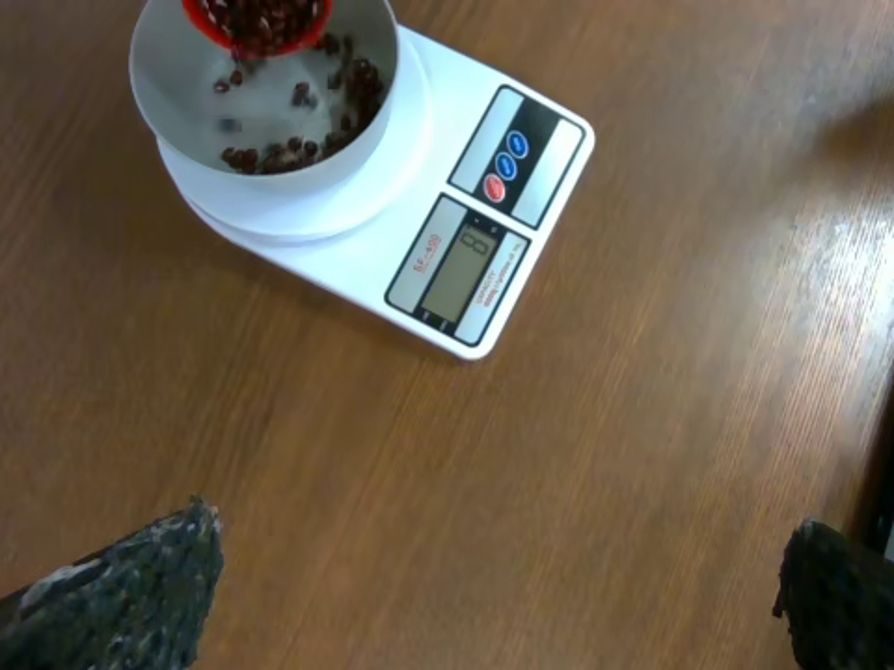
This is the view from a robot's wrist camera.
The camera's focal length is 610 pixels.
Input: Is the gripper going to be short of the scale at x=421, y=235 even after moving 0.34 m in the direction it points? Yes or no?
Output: No
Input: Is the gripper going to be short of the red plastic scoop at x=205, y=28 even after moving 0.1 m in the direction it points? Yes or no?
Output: Yes
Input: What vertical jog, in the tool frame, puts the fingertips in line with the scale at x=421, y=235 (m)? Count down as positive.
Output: 0.022
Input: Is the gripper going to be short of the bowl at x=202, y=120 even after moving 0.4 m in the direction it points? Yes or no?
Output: No
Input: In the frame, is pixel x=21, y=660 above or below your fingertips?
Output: Below
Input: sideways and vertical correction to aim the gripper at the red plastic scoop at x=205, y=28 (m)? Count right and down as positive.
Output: -0.123, -0.077
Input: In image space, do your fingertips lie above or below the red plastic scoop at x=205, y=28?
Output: Below
